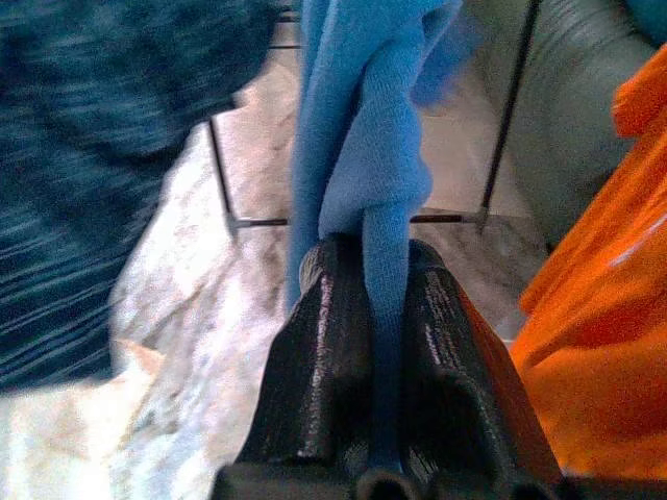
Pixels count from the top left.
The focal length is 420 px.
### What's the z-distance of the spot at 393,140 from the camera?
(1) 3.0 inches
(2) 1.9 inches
(1)

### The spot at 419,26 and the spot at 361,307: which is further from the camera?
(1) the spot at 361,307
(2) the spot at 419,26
(2)

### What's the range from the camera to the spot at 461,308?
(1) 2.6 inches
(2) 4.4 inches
(1)

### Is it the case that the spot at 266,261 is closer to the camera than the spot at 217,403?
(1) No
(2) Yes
(1)

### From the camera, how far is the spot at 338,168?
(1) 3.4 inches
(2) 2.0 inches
(1)

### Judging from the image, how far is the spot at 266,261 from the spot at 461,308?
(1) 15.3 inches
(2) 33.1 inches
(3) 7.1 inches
(2)

